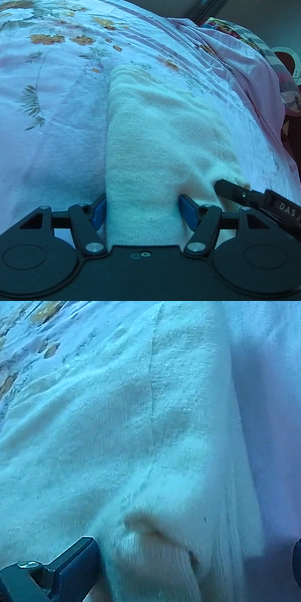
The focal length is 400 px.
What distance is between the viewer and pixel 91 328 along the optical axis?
0.37 metres

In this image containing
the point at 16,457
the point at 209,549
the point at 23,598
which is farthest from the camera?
the point at 16,457

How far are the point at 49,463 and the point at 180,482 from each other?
3.60 inches

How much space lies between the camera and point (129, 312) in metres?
0.34

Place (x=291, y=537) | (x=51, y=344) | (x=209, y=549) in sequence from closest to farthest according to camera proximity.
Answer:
(x=209, y=549) < (x=291, y=537) < (x=51, y=344)

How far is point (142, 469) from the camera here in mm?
149

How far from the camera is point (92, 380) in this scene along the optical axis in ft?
0.69

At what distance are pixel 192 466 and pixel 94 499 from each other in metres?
0.05

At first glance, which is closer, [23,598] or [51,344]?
[23,598]

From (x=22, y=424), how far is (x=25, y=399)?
29 millimetres

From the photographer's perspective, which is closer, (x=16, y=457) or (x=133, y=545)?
(x=133, y=545)

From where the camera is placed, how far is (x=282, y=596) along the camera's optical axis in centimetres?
12.3

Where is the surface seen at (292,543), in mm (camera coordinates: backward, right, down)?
(-139, 52, 34)

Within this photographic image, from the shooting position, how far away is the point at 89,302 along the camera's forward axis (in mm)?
422

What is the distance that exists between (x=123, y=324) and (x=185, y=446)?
0.21 metres

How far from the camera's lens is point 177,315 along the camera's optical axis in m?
0.19

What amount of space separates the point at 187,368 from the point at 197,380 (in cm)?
1.1

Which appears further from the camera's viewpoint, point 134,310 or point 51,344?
point 51,344

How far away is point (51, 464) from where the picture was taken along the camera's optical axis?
19.6 centimetres

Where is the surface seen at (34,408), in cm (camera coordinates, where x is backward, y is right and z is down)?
(-23.8, -7.1, -2.6)

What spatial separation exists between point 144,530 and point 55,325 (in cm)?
37.9

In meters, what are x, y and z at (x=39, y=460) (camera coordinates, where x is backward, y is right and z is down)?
(-0.205, -0.058, 0.005)

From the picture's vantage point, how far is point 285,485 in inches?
6.10
